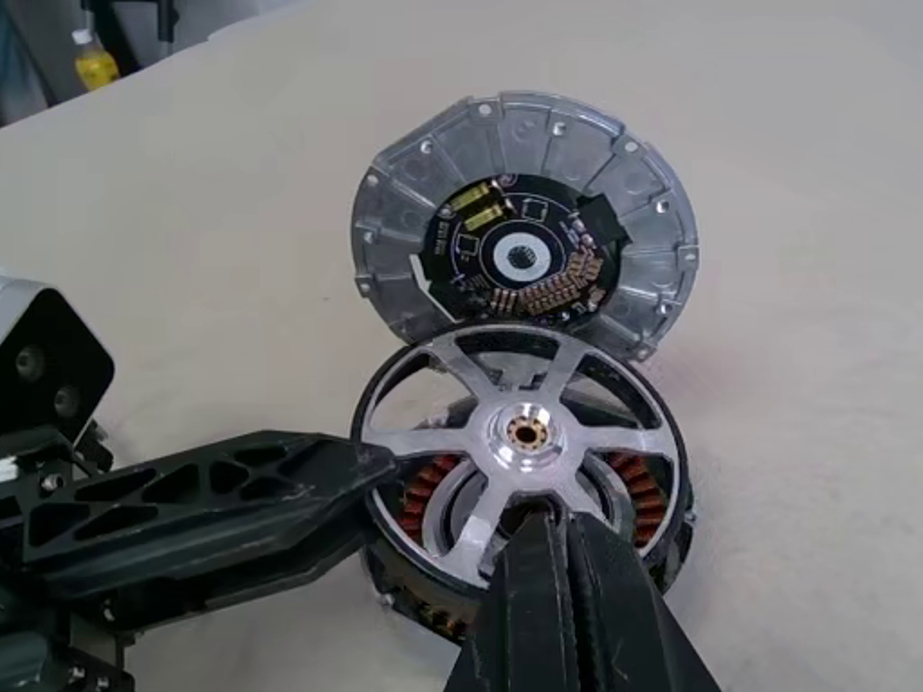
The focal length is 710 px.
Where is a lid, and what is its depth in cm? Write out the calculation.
Pixel: (520, 208)
Edge pixels: (354, 208), (696, 234)
Span in pixels = sqrt((696 - 354)^2 + (234 - 208)^2) = 343 px
Actual span ≈ 8.6 cm
Depth = focal length * actual span / span in pixels = 710 * 8.6 / 343 = 17.8 cm
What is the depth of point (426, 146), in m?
0.169
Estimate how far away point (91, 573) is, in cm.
14.5
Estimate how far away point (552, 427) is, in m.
0.169
